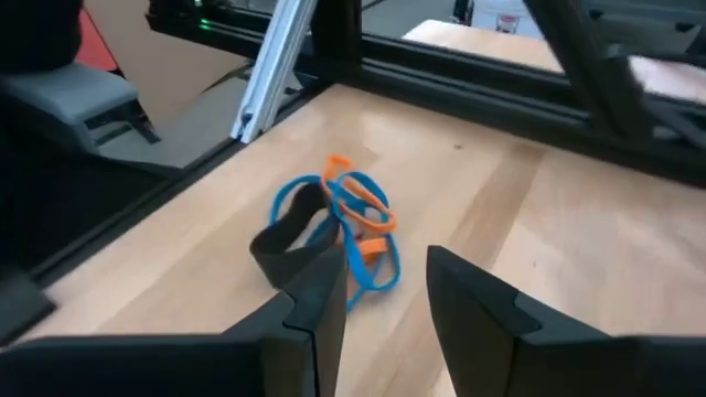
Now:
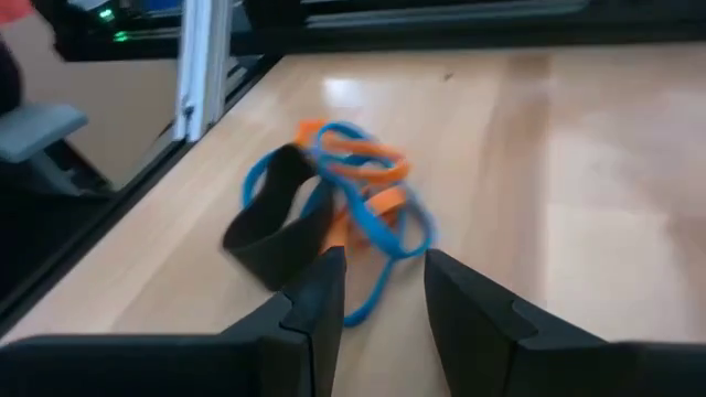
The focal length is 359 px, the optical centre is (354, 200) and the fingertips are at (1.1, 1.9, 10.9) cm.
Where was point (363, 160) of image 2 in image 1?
[367, 205]
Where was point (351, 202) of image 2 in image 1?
[346, 238]
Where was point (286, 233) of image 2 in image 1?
[293, 254]
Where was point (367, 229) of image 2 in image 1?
[353, 266]
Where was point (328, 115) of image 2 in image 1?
[355, 152]
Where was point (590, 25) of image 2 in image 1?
[582, 138]
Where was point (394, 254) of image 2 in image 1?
[365, 286]
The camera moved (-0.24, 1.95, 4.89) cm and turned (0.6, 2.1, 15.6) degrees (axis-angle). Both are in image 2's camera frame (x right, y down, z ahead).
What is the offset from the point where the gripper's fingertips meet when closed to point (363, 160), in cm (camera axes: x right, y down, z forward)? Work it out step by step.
Same point in image 1: (367, 205)
Lens distortion: small
Corrected for the turn = (367, 205) rotated by (-0.6, -2.1, -15.6) degrees = (355, 207)
Shift in y = 207 - 160 = 47 px
Pixels from centre = 207 - 200 = 7 px
Depth = (focal length * move down - pixels from centre * move ahead) / shift = (359 * 1.95 - 7 * 4.89) / 47 = (700.05 - 34.23) / 47 = 665.82 / 47 = 14.2 cm
Right of the camera = (x - centre x) * depth / focal length = (363 - 354) * 14.2 / 359 = 0.4 cm
Down from the camera = (y - centre y) * depth / focal length = (160 - 200) * 14.2 / 359 = -1.6 cm
Offset = (right, down, depth) - fingertips = (0.4, -1.6, 14.2) - (1.1, 1.9, 10.9) = (-0.7, -3.5, 3.3) cm
If I closed now, would that point be between the fingertips? no
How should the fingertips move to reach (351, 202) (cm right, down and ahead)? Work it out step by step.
Same point in image 1: (346, 238)
Lens distortion: small
Corrected for the turn = (346, 238) rotated by (-0.6, -2.1, -15.6) degrees = (344, 244)
Shift in y = 244 - 202 = 42 px
Pixels from centre = 244 - 200 = 44 px
Depth = (focal length * move down - pixels from centre * move ahead) / shift = (359 * 1.95 - 44 * 4.89) / 42 = (700.05 - 215.16) / 42 = 484.89 / 42 = 11.5 cm
Right of the camera = (x - centre x) * depth / focal length = (351 - 354) * 11.5 / 359 = -0.1 cm
Down from the camera = (y - centre y) * depth / focal length = (202 - 200) * 11.5 / 359 = 0.1 cm
Offset = (right, down, depth) - fingertips = (-0.1, 0.1, 11.5) - (1.1, 1.9, 10.9) = (-1.2, -1.8, 0.6) cm
If I closed now, would that point be between the fingertips? maybe
